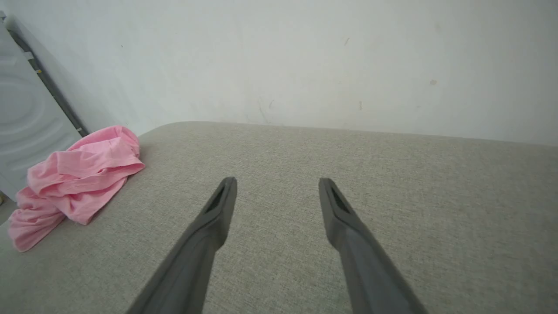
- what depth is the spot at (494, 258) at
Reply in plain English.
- I'd say 143 millimeters.
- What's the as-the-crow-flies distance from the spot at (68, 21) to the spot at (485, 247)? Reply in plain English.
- Somewhere around 1331 millimeters.
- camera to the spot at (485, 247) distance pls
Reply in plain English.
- Approximately 151 millimeters.
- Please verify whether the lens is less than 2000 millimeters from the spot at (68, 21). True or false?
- true
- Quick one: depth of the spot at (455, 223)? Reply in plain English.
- Maybe 172 millimeters.
